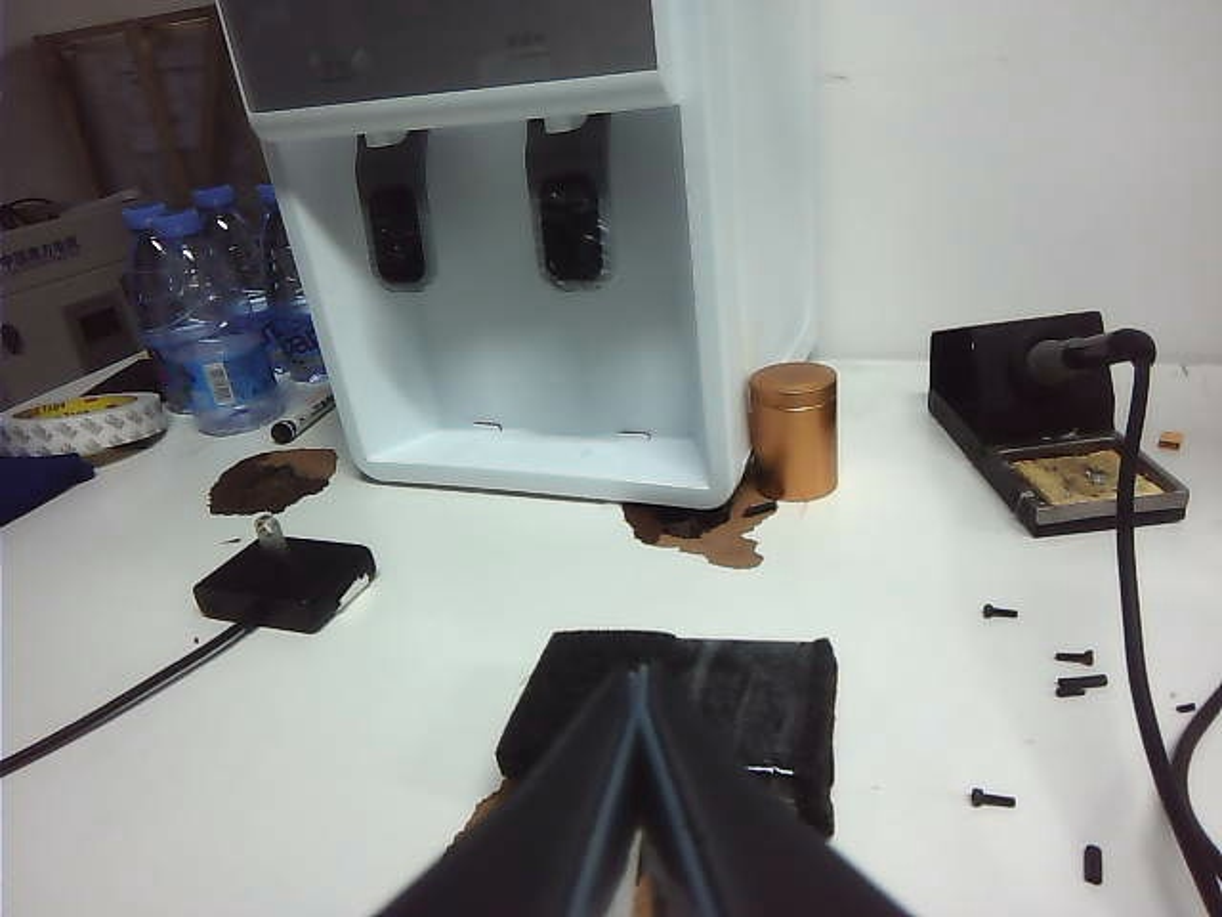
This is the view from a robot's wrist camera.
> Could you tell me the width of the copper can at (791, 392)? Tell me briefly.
The real width of the copper can at (791, 392) is roughly 1.7 inches.
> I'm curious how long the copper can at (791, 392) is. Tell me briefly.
The true length of the copper can at (791, 392), not its pixel size, is 2.9 inches.
